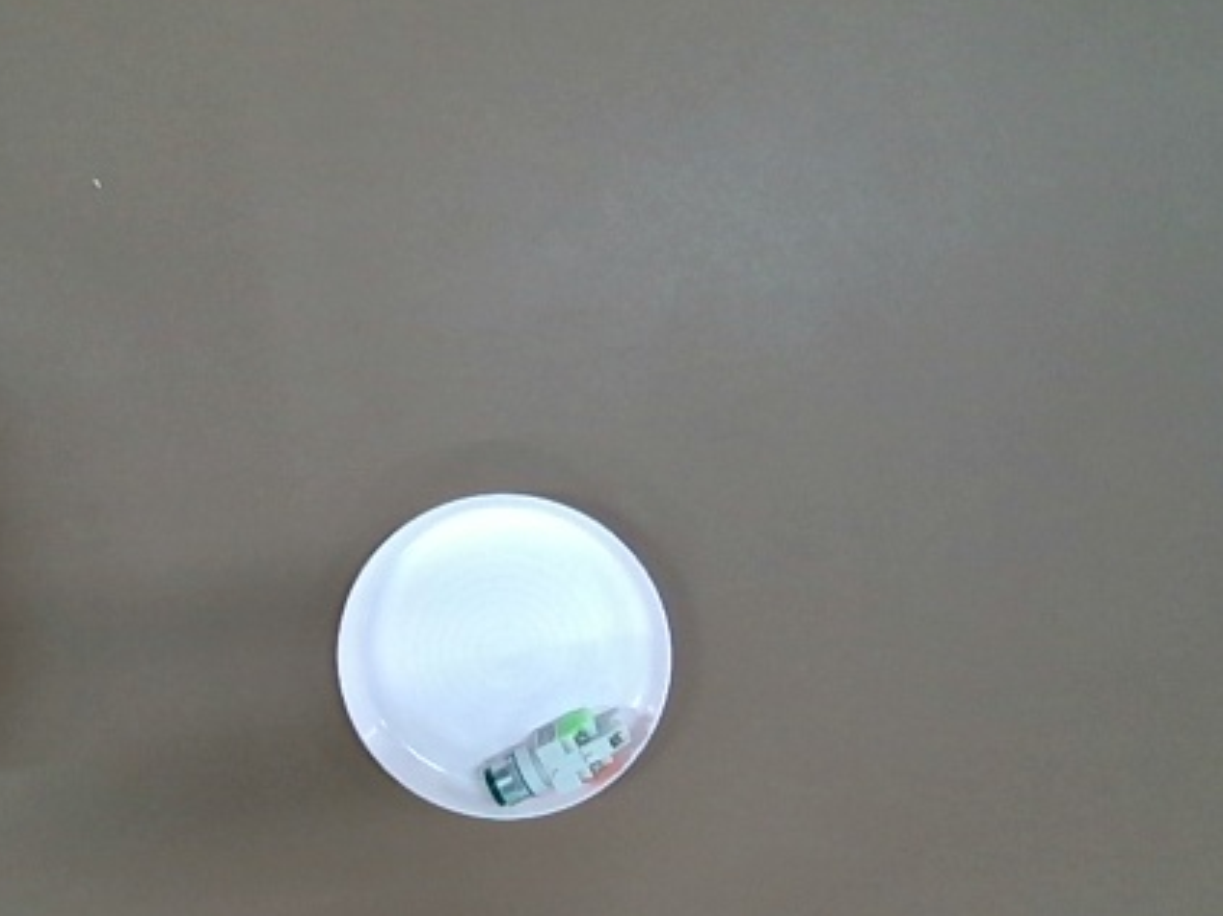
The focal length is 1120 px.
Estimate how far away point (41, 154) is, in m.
0.600
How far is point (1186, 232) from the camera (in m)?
0.591
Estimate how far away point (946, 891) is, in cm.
65.1
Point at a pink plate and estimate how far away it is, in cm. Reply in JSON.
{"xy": [466, 619], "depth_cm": 63.1}
